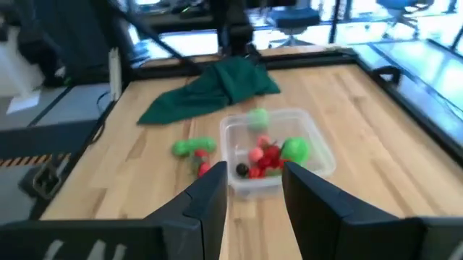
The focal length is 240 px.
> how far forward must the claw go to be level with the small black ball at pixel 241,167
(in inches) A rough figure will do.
About 10 in.
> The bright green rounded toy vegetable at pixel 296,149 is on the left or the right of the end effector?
Looks like right.
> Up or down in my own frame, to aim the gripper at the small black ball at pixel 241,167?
Shift down.
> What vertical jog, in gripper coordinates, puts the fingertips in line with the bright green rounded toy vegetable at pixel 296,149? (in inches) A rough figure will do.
Go 5 in down.
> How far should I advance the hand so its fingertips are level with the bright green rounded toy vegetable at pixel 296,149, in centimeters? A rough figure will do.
That'd be 27 cm.
